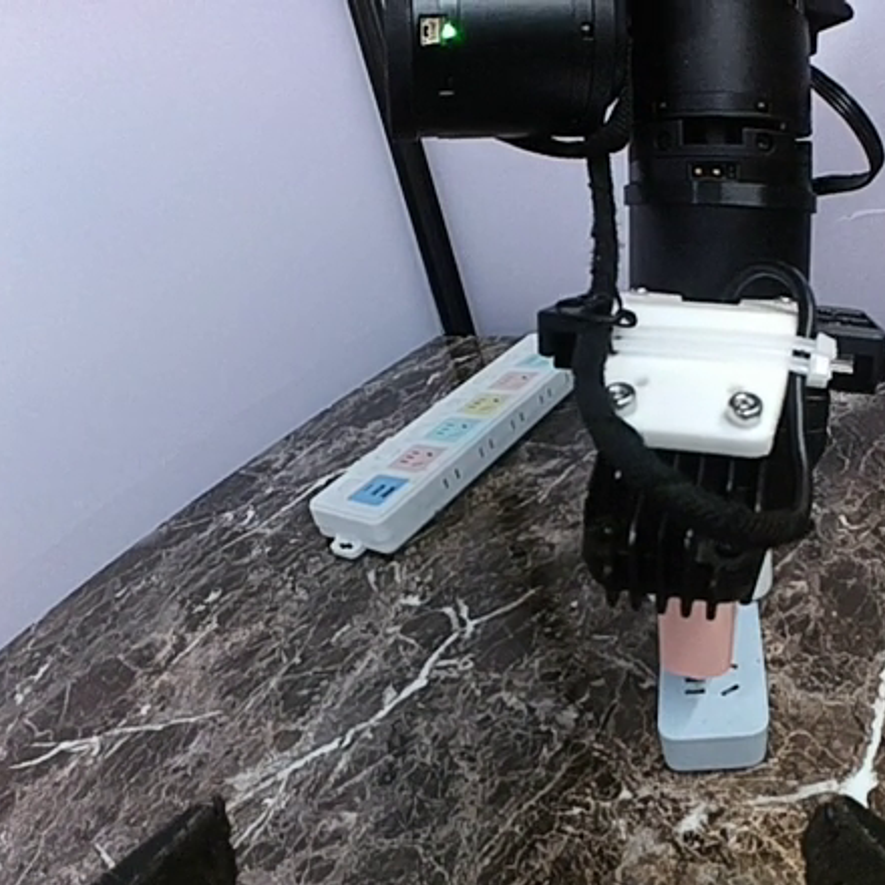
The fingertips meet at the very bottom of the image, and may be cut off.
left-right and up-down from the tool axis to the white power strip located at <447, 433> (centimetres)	5 left, then 9 down
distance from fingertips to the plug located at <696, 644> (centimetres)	15
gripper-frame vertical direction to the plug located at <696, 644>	down
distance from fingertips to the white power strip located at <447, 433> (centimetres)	44
